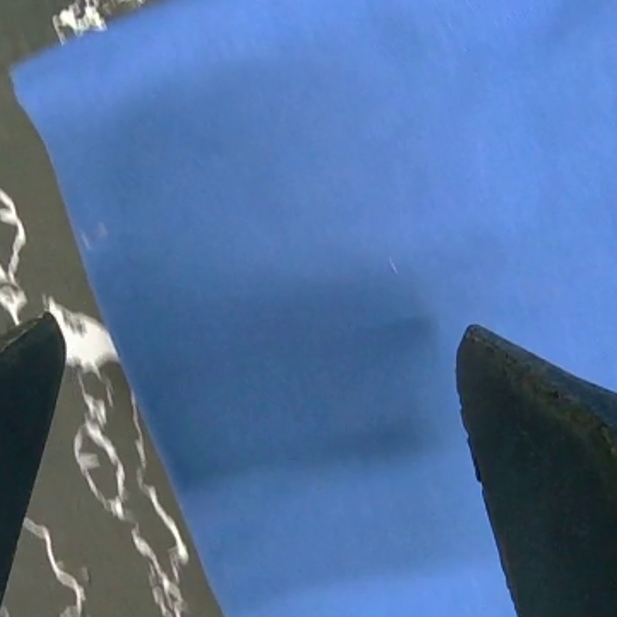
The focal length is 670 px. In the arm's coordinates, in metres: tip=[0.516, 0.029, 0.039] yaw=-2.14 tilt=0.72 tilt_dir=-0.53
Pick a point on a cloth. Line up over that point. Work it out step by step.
Cloth: pixel (520, 108)
Going straight down, the gripper lands at: (259, 317)
Gap right in the picture: about 0.061 m
Gap up in the picture: about 0.052 m
Picture right, in the arm's axes = (cos(yaw), sin(yaw)) = (cos(-2.14), sin(-2.14)) = (-0.539, -0.842)
Picture up, in the arm's axes = (-sin(yaw), cos(yaw)) = (0.842, -0.539)
Move = gap right * picture right + gap up * picture up = 0.061 * (-0.539, -0.842) + 0.052 * (0.842, -0.539) = (0.011, -0.079) m
Target = tip + move = (0.516, 0.029) + (0.011, -0.079) = (0.527, -0.050) m
Length of the move = sqrt(0.011^2 + (-0.079)^2) = 0.080 m
Lined up before the move (within 0.02 m)? 0.080 >= 0.02, so no
